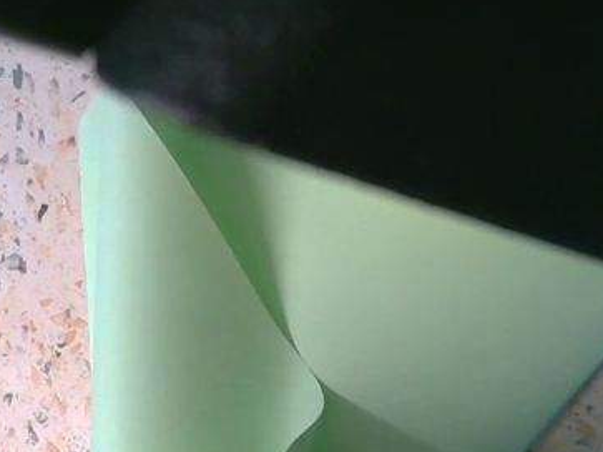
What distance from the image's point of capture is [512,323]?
0.297 ft

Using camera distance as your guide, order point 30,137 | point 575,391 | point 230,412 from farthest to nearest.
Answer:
1. point 30,137
2. point 230,412
3. point 575,391

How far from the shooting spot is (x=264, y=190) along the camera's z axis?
0.11 meters

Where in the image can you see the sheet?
(183, 301)

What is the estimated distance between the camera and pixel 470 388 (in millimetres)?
92

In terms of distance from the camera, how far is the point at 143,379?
114mm

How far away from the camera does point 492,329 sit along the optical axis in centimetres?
9.2

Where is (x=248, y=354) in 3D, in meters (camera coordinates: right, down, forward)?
(-0.009, 0.022, 0.107)

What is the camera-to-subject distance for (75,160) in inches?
4.97

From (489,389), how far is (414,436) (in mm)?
13

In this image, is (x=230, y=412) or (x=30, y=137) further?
(x=30, y=137)

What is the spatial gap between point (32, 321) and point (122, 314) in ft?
0.07

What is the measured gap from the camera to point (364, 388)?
0.10 meters

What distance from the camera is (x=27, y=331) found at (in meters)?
0.12

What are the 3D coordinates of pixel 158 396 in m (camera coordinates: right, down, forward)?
(-0.025, 0.030, 0.113)

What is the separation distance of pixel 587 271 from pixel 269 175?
5.0 cm

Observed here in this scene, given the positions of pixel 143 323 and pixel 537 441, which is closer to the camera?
pixel 537 441

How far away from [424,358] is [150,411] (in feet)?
0.17
